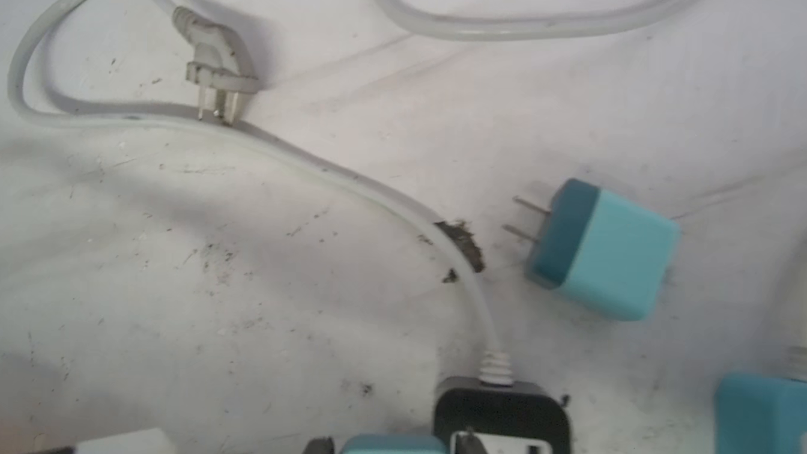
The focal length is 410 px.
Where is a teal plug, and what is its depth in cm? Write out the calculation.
Pixel: (603, 249)
Endpoints: (563, 295), (611, 193)
Span in the image = sqrt((611 - 563)^2 + (295 - 193)^2) = 113 px
Actual span: about 4.2 cm
Depth = focal length * actual span / span in the image = 410 * 4.2 / 113 = 15.2 cm
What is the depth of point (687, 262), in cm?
17.5
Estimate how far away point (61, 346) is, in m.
0.21
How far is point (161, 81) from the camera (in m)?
0.24
